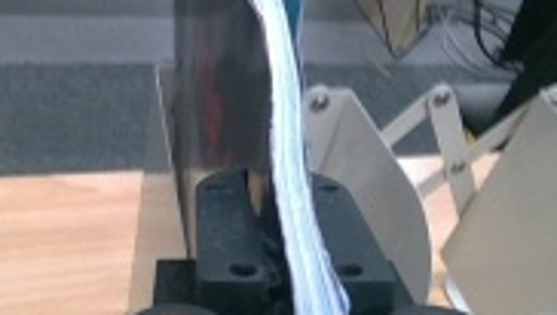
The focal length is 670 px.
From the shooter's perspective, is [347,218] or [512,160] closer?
[347,218]

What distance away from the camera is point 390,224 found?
11.29 inches

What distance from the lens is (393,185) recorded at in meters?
0.283

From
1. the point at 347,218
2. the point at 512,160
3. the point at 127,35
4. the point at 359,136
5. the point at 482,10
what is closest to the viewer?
the point at 347,218

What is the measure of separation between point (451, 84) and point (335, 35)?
0.336 meters

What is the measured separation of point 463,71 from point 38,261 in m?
1.659

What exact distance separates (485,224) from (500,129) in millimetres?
61

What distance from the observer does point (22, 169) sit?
1257mm

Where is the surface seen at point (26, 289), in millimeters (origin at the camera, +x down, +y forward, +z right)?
(76, 368, -146)

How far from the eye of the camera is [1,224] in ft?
1.301

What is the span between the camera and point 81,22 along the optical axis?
1662mm

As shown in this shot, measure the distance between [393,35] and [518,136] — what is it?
1.586 m

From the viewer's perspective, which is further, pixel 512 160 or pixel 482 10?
pixel 482 10

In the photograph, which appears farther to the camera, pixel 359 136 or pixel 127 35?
pixel 127 35

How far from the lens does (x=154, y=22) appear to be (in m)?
1.733

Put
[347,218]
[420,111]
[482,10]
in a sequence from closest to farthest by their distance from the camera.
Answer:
[347,218] < [420,111] < [482,10]

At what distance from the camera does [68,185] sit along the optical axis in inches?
17.10

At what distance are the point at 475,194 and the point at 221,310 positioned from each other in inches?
13.93

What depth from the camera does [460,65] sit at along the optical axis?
6.259ft

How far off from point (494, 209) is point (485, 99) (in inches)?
55.84

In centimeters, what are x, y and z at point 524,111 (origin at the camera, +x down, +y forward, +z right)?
(-2.4, 37.0, 12.8)

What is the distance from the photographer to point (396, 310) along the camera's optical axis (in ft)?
0.253

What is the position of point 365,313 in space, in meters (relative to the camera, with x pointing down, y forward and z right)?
(0.018, 0.079, 0.010)
